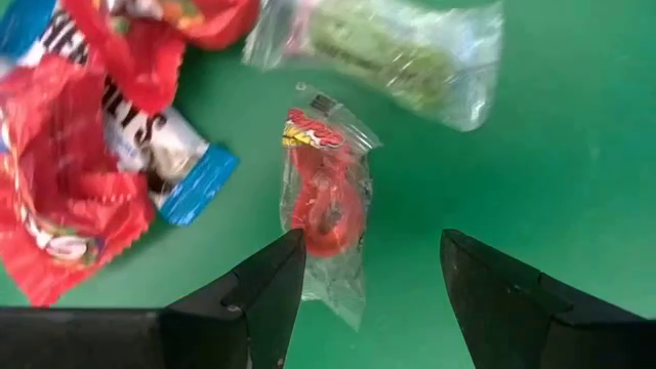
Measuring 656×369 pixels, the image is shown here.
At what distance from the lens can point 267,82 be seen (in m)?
0.110

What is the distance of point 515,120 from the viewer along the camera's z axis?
0.105 m

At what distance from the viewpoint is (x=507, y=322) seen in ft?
0.219

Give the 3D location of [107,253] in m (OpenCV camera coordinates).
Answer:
(-0.071, 0.021, 0.105)

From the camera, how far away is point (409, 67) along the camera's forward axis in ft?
0.318

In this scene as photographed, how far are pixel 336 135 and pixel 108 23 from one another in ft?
0.239

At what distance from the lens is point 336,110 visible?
108 mm

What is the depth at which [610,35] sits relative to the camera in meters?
0.098

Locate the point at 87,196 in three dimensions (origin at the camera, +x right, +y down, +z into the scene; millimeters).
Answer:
(-74, 3, 100)

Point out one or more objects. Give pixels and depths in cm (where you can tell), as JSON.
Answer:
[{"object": "clear-wrapped green sweet", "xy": [411, 51]}, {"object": "clear-wrapped red sweet", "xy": [327, 200]}, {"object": "white-and-blue packet", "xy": [168, 154], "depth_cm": 11.0}]

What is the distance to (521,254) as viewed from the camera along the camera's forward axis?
0.367ft

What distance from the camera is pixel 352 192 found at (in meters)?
0.109

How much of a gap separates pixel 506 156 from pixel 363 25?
61 millimetres

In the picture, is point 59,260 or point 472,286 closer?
point 472,286

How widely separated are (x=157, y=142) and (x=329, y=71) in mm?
61

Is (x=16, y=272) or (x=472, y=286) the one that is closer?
(x=472, y=286)

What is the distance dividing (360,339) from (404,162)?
2.68 inches

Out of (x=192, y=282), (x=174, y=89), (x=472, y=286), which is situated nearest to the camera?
(x=472, y=286)
